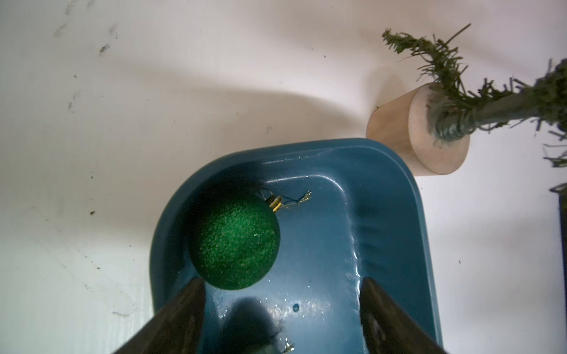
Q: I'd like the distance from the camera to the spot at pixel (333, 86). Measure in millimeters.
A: Around 192 millimeters
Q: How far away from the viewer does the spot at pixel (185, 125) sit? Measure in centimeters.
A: Around 15.1 centimeters
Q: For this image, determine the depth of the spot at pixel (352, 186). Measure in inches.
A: Around 7.0 inches
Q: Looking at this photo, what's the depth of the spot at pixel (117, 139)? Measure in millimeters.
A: Around 138 millimeters
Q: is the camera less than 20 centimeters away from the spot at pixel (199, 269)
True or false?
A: True
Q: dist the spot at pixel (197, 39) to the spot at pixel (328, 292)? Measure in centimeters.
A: Around 23.0 centimeters
